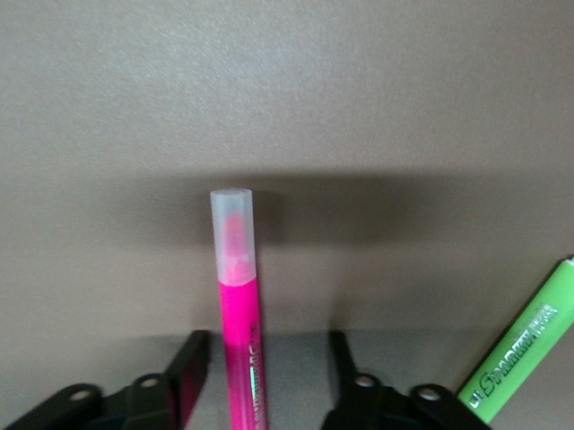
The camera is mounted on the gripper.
Q: If I'm looking through this camera, how far away is the spot at pixel (x=246, y=115)?
A: 12.9 cm
Q: dist the spot at pixel (x=32, y=27) to the spot at pixel (x=282, y=280)?
A: 13.0 cm
Q: How much is the distance from the spot at pixel (x=533, y=131) to the spot at pixel (x=554, y=24)?
A: 3.7 cm
